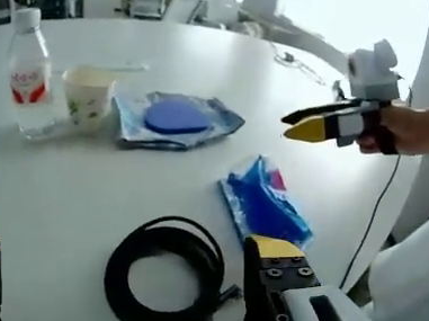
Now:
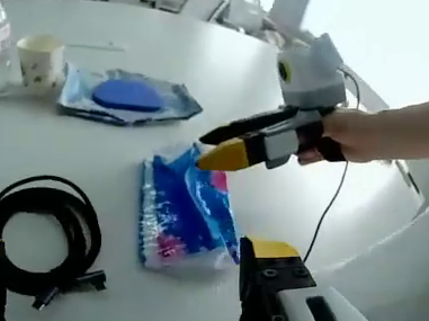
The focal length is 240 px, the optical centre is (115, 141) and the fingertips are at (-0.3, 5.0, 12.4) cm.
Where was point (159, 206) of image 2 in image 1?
[249, 219]
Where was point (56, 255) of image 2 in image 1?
[189, 292]
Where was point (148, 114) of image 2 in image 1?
[201, 134]
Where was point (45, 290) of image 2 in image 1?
out of view
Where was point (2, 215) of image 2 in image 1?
[124, 265]
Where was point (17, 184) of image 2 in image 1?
[135, 233]
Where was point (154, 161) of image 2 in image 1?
[230, 179]
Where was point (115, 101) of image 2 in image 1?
[170, 127]
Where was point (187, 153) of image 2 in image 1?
[255, 165]
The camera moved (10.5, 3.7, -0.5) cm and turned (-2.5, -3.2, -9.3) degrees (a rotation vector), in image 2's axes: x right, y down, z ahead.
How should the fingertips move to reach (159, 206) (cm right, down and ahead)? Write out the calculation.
In image 1: (249, 219)
Lens distortion: too large to triangulate
Estimated depth ≈ 23.5 cm
Right of the camera ≈ 4.5 cm
Down from the camera ≈ 6.6 cm
From the fingertips = (right, down, depth) - fingertips = (4.5, 6.6, 23.5) - (-0.3, 5.0, 12.4) = (4.8, 1.6, 11.1) cm
Between the fingers? no
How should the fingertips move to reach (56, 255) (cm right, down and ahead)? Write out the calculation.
In image 1: (189, 292)
Lens distortion: too large to triangulate
Estimated depth ≈ 19.0 cm
Right of the camera ≈ -5.2 cm
Down from the camera ≈ 10.0 cm
From the fingertips = (right, down, depth) - fingertips = (-5.2, 10.0, 19.0) - (-0.3, 5.0, 12.4) = (-4.9, 5.0, 6.6) cm
Between the fingers? no
